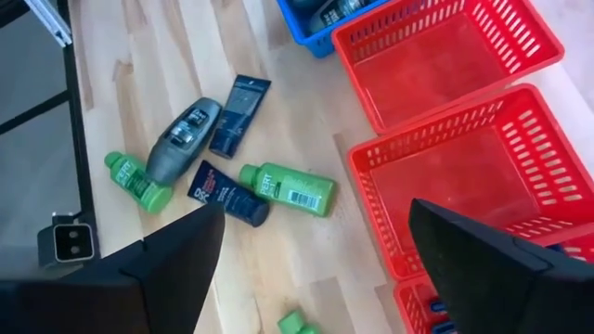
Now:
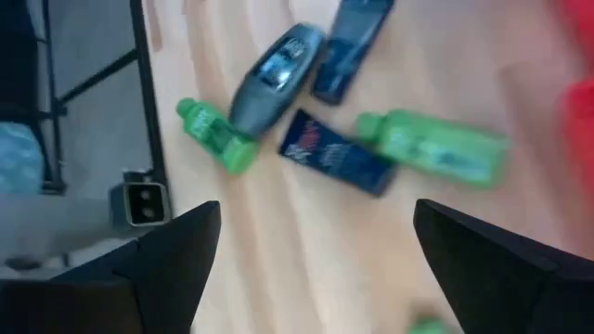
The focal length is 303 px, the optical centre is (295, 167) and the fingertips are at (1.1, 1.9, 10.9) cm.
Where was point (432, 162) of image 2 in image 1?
[287, 200]
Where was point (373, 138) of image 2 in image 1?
[251, 183]
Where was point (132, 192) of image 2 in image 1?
[59, 233]
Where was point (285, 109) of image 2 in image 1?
[192, 161]
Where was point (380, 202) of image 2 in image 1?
[259, 230]
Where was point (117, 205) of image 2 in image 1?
[45, 245]
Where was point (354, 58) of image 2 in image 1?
[241, 125]
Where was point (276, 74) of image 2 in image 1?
[183, 136]
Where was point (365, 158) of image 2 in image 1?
[246, 197]
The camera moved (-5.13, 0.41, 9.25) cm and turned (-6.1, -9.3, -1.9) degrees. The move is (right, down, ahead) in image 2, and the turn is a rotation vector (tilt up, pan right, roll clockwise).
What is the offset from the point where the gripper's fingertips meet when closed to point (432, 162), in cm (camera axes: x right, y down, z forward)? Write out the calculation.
Same point in image 1: (287, 200)
Lens distortion: small
Corrected for the turn = (287, 200) rotated by (6.1, 9.3, 1.9) degrees = (336, 168)
Shift in x = 336 - 432 = -96 px
Pixels from centre = 336 - 295 = 41 px
Depth = (focal length * move right - pixels from centre * move ahead) / shift = (303 * (-5.13) - 41 * 9.25) / (-96) = (-1554.39 - 379.25) / (-96) = -1933.64 / (-96) = 20.1 cm
Right of the camera = (x - centre x) * depth / focal length = (432 - 295) * 20.1 / 303 = 9.1 cm
Down from the camera = (y - centre y) * depth / focal length = (162 - 167) * 20.1 / 303 = -0.3 cm
Offset = (right, down, depth) - fingertips = (9.1, -0.3, 20.1) - (1.1, 1.9, 10.9) = (8.0, -2.2, 9.2) cm
If I closed now, would that point be between the fingertips? no
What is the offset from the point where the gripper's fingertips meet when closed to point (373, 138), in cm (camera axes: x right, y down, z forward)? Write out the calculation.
Same point in image 1: (251, 183)
Lens distortion: small
Corrected for the turn = (251, 183) rotated by (6.1, 9.3, 1.9) degrees = (301, 150)
Shift in x = 301 - 373 = -72 px
Pixels from centre = 301 - 295 = 6 px
Depth = (focal length * move right - pixels from centre * move ahead) / shift = (303 * (-5.13) - 6 * 9.25) / (-72) = (-1554.39 - 55.5) / (-72) = -1609.89 / (-72) = 22.4 cm
Right of the camera = (x - centre x) * depth / focal length = (373 - 295) * 22.4 / 303 = 5.8 cm
Down from the camera = (y - centre y) * depth / focal length = (138 - 167) * 22.4 / 303 = -2.1 cm
Offset = (right, down, depth) - fingertips = (5.8, -2.1, 22.4) - (1.1, 1.9, 10.9) = (4.7, -4.0, 11.5) cm
If I closed now, would that point be between the fingertips? no
